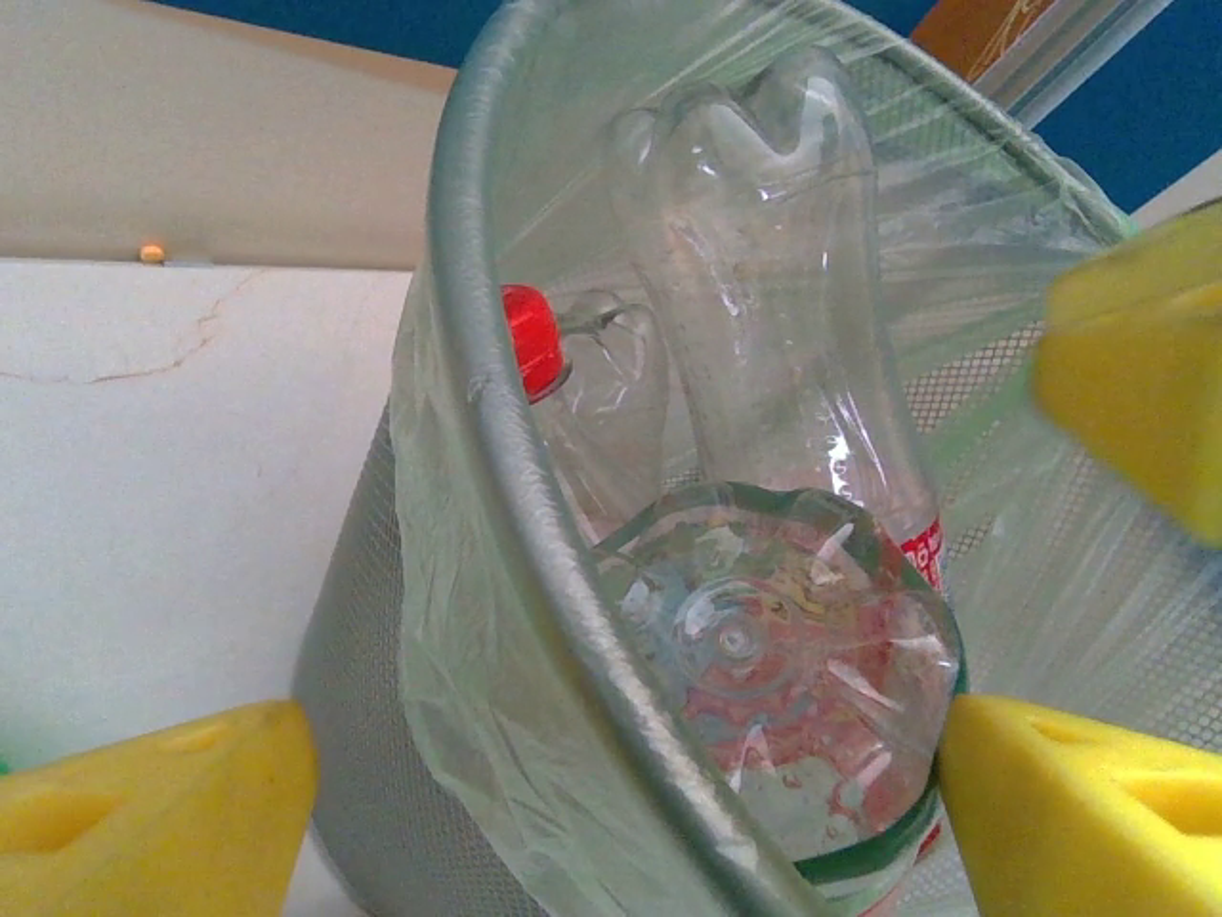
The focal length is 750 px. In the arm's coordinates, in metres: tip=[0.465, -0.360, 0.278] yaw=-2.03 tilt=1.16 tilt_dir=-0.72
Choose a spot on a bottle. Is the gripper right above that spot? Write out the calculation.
Bottle: pixel (596, 371)
Spot straight below the gripper: (274, 915)
Error right in the image ≈ 0.029 m
Error up in the image ≈ 0.127 m
Image right, in the arm's axes = (cos(yaw), sin(yaw)) = (cos(-2.03), sin(-2.03)) = (-0.443, -0.896)
Image up, in the arm's axes = (-sin(yaw), cos(yaw)) = (0.896, -0.443)
Move = error right · image right + error up · image up = 0.029 · (-0.443, -0.896) + 0.127 · (0.896, -0.443) = (0.101, -0.082) m
New position = tip + move = (0.465, -0.360) + (0.101, -0.082) = (0.566, -0.442) m
Length of the move = √(0.101² + (-0.082)²) = 0.130 m
Lined up (within 0.02 m)? 0.130 ≥ 0.02, so no
